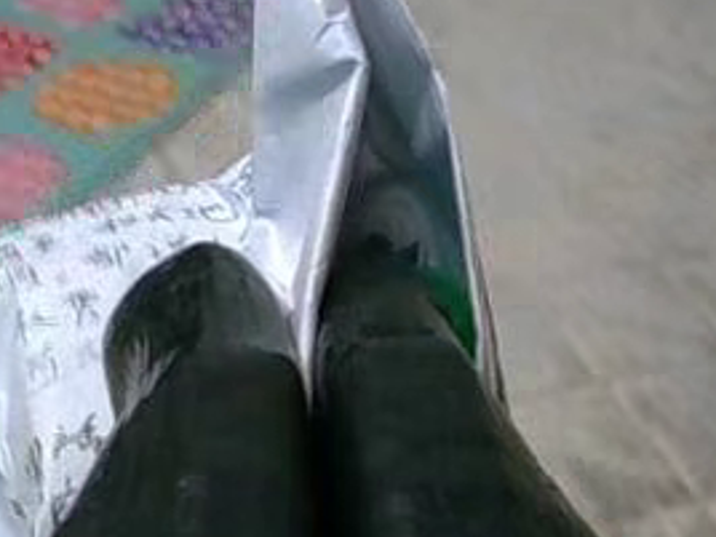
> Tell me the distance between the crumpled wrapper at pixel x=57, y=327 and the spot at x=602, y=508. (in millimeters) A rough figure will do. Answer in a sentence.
Measured in 3D, the distance from the crumpled wrapper at pixel x=57, y=327 to the spot at x=602, y=508 is 523 millimetres.
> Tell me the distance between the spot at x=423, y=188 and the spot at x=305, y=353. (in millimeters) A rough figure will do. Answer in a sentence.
Measured in 3D, the distance from the spot at x=423, y=188 to the spot at x=305, y=353 is 25 millimetres.
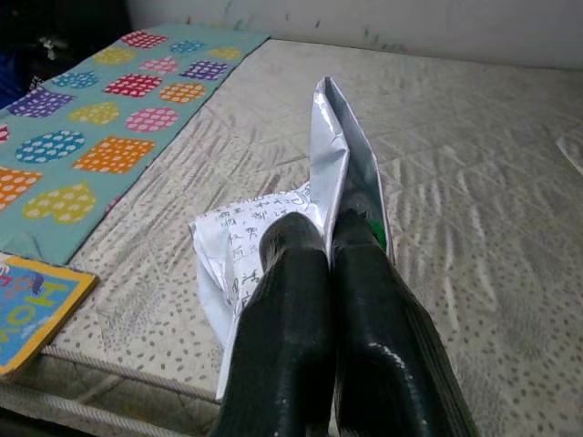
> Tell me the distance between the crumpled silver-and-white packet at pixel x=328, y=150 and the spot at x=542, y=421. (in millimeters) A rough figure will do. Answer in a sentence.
Measured in 3D, the distance from the crumpled silver-and-white packet at pixel x=328, y=150 to the spot at x=542, y=421 is 510 millimetres.
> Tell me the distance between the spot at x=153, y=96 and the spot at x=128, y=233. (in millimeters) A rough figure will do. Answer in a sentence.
Measured in 3D, the distance from the spot at x=153, y=96 to the spot at x=128, y=233 is 549 millimetres.
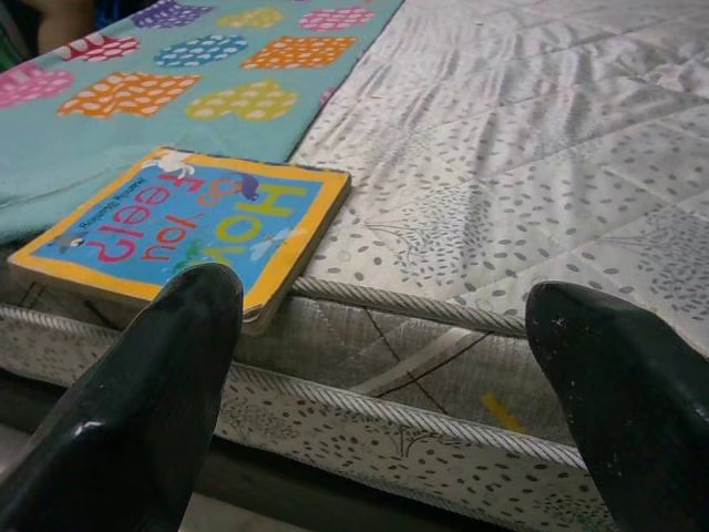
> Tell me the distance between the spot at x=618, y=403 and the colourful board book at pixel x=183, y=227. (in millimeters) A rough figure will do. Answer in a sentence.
Measured in 3D, the distance from the spot at x=618, y=403 to the colourful board book at pixel x=183, y=227 is 311 millimetres.
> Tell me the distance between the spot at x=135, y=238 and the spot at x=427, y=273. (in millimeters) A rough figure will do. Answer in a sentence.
Measured in 3D, the distance from the spot at x=135, y=238 to the spot at x=427, y=273 is 206 millimetres.
